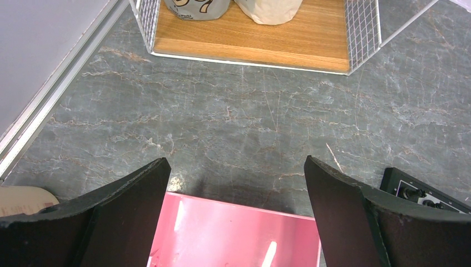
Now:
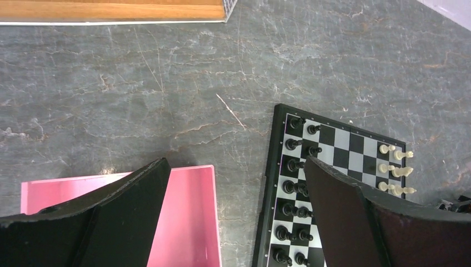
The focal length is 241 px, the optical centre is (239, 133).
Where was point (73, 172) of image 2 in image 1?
[186, 189]
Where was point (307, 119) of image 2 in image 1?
[426, 193]
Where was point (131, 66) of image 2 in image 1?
[254, 103]
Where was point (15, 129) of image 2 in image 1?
[155, 140]
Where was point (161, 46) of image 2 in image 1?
[283, 89]
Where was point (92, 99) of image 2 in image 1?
[216, 126]
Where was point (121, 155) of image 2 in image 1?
[229, 183]
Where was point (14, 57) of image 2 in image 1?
[169, 82]
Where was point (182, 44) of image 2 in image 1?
[302, 90]
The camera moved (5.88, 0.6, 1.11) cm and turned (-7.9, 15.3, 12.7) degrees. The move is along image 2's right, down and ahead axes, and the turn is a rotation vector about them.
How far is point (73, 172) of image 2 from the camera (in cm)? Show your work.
Same point in image 1: (186, 189)
Lens distortion: small
With the camera's turn undone = (186, 189) rotated by (7.9, -15.3, -12.7) degrees = (127, 177)
Disparity in x = 127 − 73 = 54 px
Pixels from centre = 127 − 239 = -112 px
Depth = (focal length × move right − pixels from centre × move ahead) ÷ disparity = (241 × 5.88 − (-112) × 1.11) ÷ 54 = (1417.08 − (-124.32)) ÷ 54 = 1541.4 ÷ 54 = 28.5 cm
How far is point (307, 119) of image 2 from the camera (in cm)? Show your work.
Same point in image 1: (426, 193)
Lens distortion: small
With the camera's turn undone = (426, 193) rotated by (7.9, -15.3, -12.7) degrees = (341, 123)
Disparity in x = 341 − 307 = 34 px
Pixels from centre = 341 − 239 = 102 px
Depth = (focal length × move right − pixels from centre × move ahead) ÷ disparity = (241 × 5.88 − 102 × 1.11) ÷ 34 = (1417.08 − 113.22) ÷ 34 = 1303.86 ÷ 34 = 38.3 cm
